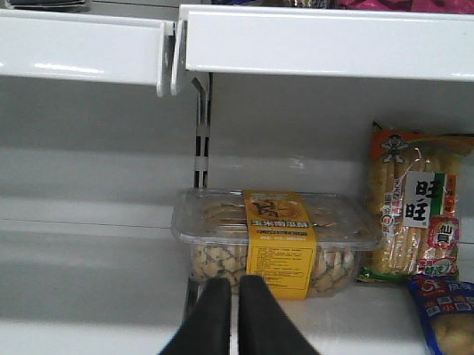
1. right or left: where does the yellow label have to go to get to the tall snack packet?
Right.
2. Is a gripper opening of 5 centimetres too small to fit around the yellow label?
Yep.
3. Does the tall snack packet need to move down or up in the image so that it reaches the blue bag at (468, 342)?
Down.
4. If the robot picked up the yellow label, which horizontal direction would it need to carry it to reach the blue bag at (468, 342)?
Right.
